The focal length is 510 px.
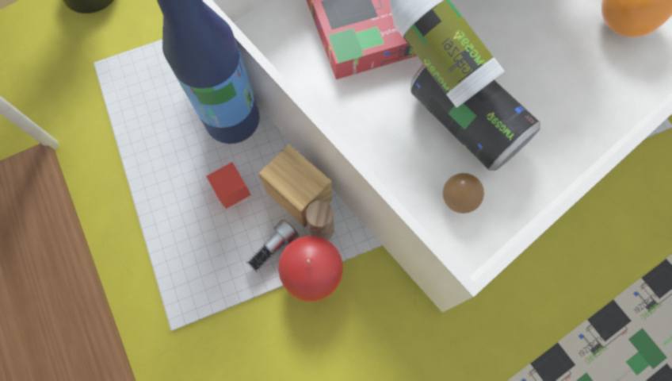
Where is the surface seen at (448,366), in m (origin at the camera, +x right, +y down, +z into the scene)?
(0.104, 0.162, 0.468)

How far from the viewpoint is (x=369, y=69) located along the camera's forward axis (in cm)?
56.2

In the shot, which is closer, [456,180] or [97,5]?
[456,180]

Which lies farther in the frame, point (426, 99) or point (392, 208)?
point (426, 99)

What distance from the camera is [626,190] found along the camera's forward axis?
0.521 m

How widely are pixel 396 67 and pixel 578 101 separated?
200mm

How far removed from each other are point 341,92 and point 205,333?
285 mm

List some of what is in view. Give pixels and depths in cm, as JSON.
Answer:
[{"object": "bolt", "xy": [274, 244], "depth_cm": 48.3}, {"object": "cube", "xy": [228, 185], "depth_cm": 49.3}, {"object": "ball", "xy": [463, 193], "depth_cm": 47.6}, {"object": "cylinder", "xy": [320, 219], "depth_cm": 45.0}]

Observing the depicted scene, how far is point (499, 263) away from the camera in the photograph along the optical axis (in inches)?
14.75

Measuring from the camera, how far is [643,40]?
0.573 metres

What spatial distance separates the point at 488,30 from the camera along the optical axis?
579 mm

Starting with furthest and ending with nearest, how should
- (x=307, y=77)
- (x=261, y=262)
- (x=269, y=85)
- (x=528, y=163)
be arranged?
(x=307, y=77), (x=528, y=163), (x=261, y=262), (x=269, y=85)

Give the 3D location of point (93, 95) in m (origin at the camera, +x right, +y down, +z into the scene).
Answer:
(-0.271, -0.105, 0.563)

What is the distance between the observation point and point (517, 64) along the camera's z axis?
56.4cm

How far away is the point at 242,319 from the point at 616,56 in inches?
19.42

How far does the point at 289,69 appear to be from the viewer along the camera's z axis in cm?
56.5

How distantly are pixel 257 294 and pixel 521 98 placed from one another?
349mm

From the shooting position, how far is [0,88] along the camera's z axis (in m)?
0.567
